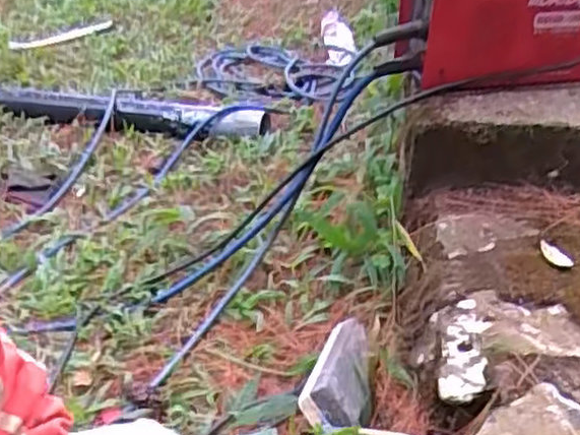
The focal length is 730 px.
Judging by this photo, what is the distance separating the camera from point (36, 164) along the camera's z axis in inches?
61.56

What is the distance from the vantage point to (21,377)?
28.7 centimetres

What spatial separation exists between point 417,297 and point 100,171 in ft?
2.837

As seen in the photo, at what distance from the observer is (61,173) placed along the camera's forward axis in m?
1.511

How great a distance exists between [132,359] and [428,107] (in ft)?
1.739

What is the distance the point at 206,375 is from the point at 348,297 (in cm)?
22.4

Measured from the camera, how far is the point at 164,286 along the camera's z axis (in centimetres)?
112.7

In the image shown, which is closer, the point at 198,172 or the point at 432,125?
the point at 432,125

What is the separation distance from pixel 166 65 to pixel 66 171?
646 mm

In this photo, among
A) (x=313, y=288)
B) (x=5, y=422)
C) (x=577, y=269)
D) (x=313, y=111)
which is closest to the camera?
(x=5, y=422)

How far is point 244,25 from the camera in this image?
2362 mm

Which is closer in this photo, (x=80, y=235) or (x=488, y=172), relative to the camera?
(x=488, y=172)

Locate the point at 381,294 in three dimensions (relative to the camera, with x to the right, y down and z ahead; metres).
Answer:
(0.123, 0.104, 0.984)

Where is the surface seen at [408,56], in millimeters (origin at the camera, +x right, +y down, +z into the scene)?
(169, -229, 1039)

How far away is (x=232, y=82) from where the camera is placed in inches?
77.71

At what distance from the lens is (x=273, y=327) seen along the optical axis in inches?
40.13

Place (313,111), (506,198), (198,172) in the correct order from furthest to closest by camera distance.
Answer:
1. (313,111)
2. (198,172)
3. (506,198)

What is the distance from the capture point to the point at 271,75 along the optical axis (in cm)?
195.1

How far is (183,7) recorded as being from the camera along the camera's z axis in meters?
2.521

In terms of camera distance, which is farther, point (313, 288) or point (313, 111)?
point (313, 111)

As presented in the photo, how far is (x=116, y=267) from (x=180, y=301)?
0.512 ft

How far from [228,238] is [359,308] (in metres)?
0.270

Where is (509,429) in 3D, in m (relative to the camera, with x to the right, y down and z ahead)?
(0.190, 0.184, 0.632)
